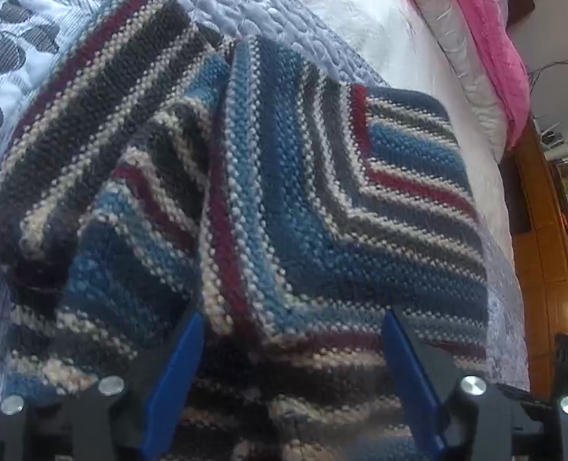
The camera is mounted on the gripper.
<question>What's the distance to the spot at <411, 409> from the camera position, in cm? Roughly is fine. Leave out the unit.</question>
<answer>8</answer>
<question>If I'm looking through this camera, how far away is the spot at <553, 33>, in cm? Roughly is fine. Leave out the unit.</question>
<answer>138</answer>
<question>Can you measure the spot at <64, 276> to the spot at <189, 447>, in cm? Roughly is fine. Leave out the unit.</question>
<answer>9</answer>
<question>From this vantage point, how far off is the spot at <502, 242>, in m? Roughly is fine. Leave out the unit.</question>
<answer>0.79</answer>
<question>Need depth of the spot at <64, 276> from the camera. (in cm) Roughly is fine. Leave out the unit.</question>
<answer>13</answer>
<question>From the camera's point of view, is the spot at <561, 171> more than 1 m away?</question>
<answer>Yes</answer>
